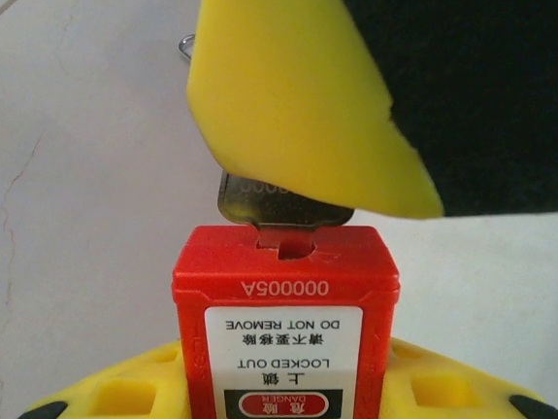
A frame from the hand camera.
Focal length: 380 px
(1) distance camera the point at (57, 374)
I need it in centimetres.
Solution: 22.0
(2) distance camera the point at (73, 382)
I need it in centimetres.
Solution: 21.6
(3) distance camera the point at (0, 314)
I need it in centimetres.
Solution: 25.0
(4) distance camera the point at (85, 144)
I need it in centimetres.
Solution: 30.9
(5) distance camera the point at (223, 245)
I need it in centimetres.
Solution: 7.2
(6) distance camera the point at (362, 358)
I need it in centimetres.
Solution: 6.8
